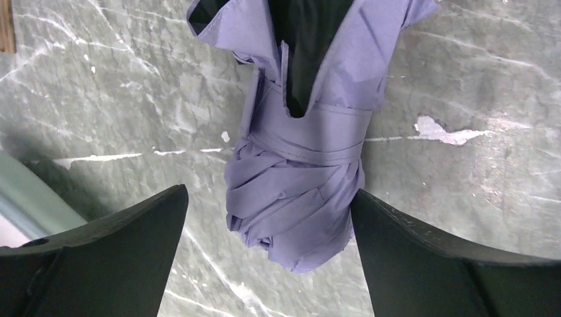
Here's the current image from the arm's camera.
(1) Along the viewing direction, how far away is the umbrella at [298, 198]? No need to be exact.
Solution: 128 mm
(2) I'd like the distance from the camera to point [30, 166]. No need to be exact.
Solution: 266 mm
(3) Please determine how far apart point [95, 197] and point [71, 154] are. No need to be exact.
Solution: 43 mm
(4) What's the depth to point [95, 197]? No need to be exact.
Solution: 249 mm
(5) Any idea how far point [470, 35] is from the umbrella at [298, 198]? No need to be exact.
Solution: 120 mm
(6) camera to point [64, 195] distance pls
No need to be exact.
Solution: 260 mm
